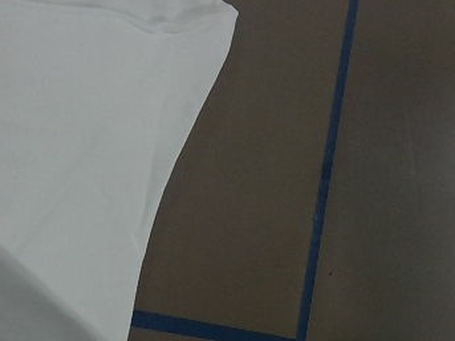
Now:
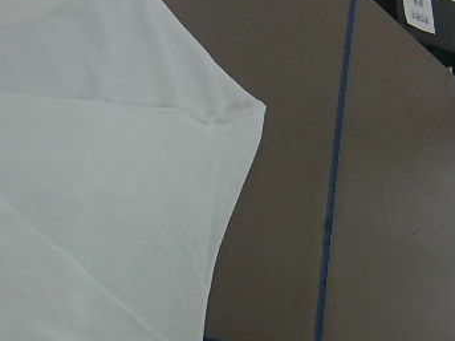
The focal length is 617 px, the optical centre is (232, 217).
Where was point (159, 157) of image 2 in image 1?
[78, 74]
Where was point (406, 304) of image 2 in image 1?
[428, 271]
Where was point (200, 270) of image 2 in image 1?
[136, 224]
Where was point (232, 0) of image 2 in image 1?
out of view
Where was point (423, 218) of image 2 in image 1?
out of view
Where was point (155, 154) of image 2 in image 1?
[72, 70]
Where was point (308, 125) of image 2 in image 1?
[302, 43]
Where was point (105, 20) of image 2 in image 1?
out of view
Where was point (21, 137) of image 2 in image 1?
out of view
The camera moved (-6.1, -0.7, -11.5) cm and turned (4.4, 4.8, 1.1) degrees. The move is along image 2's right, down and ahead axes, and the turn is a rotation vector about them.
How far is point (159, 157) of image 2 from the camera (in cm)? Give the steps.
Match in image 1: (78, 74)
Lens distortion: small
Corrected for the turn = (78, 74) rotated by (-4.4, -4.8, -1.1) degrees = (22, 124)
Parallax in x = 22 - 159 = -137 px
Pixels from centre = 22 - 232 = -210 px
Depth = (focal length * move right - pixels from centre * move ahead) / parallax = (617 * (-6.1) - (-210) * (-11.5)) / (-137) = (-3763.7 - 2415) / (-137) = -6178.7 / (-137) = 45.1 cm
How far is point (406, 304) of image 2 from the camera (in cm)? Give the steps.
Match in image 1: (428, 271)
Lens distortion: small
Corrected for the turn = (428, 271) rotated by (-4.4, -4.8, -1.1) degrees = (375, 314)
Parallax in x = 375 - 406 = -31 px
Pixels from centre = 375 - 232 = 143 px
Depth = (focal length * move right - pixels from centre * move ahead) / parallax = (617 * (-6.1) - 143 * (-11.5)) / (-31) = (-3763.7 - (-1644.5)) / (-31) = -2119.2 / (-31) = 68.4 cm
